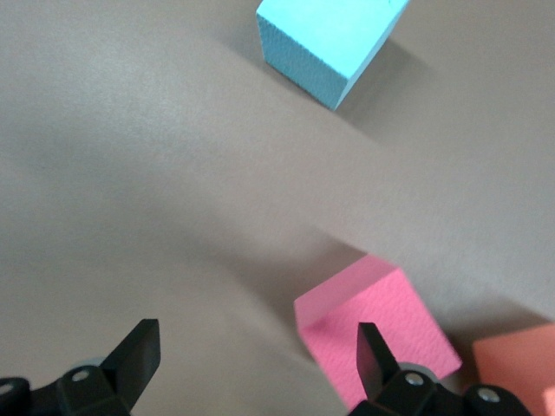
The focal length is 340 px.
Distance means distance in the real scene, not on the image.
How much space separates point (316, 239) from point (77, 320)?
173mm

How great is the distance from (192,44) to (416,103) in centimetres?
15.6

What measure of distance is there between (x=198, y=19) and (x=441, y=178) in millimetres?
196

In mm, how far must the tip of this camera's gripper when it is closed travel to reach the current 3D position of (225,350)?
77

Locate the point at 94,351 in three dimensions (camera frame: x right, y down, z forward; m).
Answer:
(-0.128, 0.096, 0.230)

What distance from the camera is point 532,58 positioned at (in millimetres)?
223

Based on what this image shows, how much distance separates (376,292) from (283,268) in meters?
0.077

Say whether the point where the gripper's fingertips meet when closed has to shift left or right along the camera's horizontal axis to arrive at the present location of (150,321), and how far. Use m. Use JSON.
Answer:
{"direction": "left", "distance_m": 0.045}

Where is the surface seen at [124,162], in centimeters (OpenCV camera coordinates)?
(-10.6, -3.4, 22.7)

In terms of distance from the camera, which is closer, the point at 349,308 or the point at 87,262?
the point at 349,308

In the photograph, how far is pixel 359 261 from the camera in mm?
222

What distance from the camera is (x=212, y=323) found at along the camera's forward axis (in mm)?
229

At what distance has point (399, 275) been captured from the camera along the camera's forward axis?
0.166 m

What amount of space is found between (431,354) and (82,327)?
0.725 ft

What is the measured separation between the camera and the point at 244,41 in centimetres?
22.5

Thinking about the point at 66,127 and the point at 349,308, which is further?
the point at 66,127

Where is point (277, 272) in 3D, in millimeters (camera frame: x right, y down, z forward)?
(-2, 41, 227)

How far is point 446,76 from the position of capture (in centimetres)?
22.4

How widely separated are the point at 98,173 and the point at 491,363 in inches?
11.17

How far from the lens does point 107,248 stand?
22.8cm

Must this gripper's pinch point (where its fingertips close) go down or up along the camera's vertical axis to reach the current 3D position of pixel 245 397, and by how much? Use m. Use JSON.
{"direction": "down", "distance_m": 0.065}

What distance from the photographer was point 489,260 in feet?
0.741

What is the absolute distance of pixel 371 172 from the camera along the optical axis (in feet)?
0.740

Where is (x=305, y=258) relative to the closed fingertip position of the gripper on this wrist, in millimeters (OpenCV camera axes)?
(27, -31, 63)
